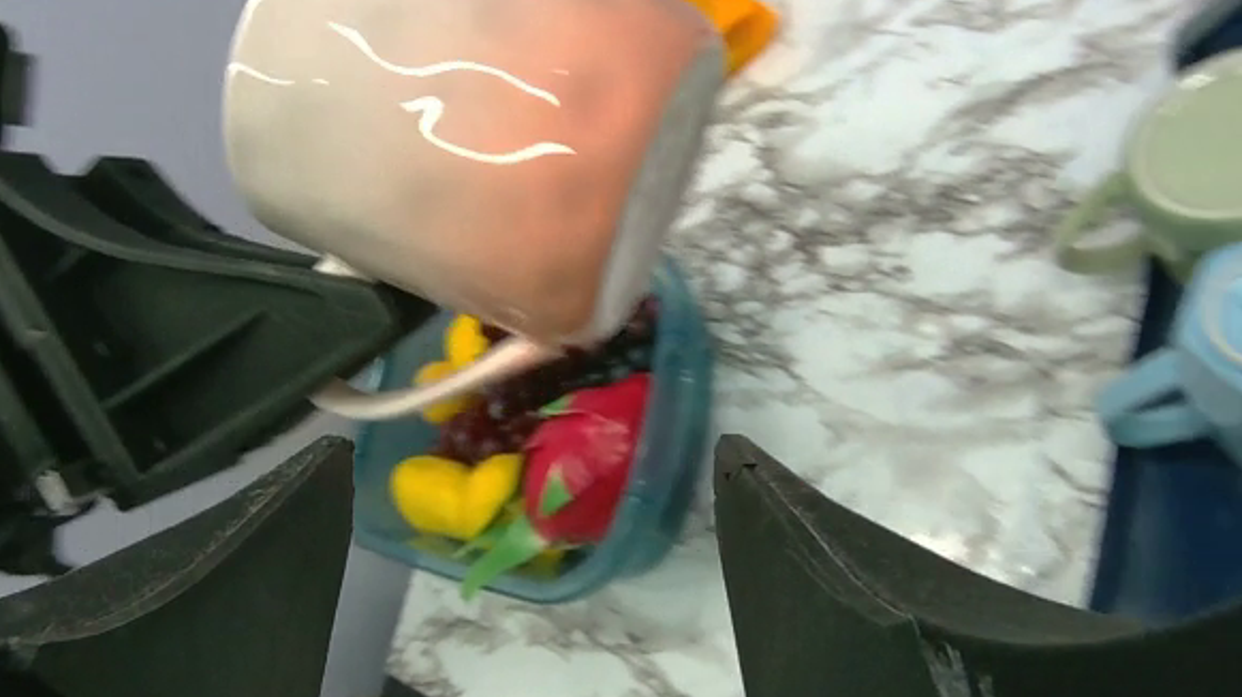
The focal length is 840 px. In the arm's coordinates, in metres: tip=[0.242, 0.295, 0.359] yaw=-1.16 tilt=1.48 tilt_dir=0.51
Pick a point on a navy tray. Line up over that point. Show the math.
Navy tray: pixel (1170, 563)
Going straight down, the gripper lands at: (1139, 692)
Offset right in the picture ≈ 0.029 m
Offset up in the picture ≈ 0.047 m
Picture right, in the arm's axes = (cos(yaw), sin(yaw)) = (cos(-1.16), sin(-1.16)) = (0.399, -0.917)
Picture up, in the arm's axes = (-sin(yaw), cos(yaw)) = (0.917, 0.399)
Move = offset right × picture right + offset up × picture up = 0.029 × (0.399, -0.917) + 0.047 × (0.917, 0.399) = (0.055, -0.008) m
Goal = tip + move = (0.242, 0.295) + (0.055, -0.008) = (0.297, 0.287) m
Length of the move = √(0.055² + (-0.008)²) = 0.056 m
Lined up before moving (within 0.02 m)? 0.056 ≥ 0.02, so no
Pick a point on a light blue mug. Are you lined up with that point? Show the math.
Light blue mug: pixel (1204, 355)
Going straight down, the gripper lands at: (1139, 692)
Offset right in the picture ≈ 0.081 m
Offset up in the picture ≈ 0.083 m
Picture right, in the arm's axes = (cos(yaw), sin(yaw)) = (cos(-1.16), sin(-1.16)) = (0.399, -0.917)
Picture up, in the arm's axes = (-sin(yaw), cos(yaw)) = (0.917, 0.399)
Move = offset right × picture right + offset up × picture up = 0.081 × (0.399, -0.917) + 0.083 × (0.917, 0.399) = (0.108, -0.041) m
Goal = tip + move = (0.242, 0.295) + (0.108, -0.041) = (0.350, 0.254) m
Length of the move = √(0.108² + (-0.041)²) = 0.116 m
Lined up (within 0.02 m)? 0.116 ≥ 0.02, so no
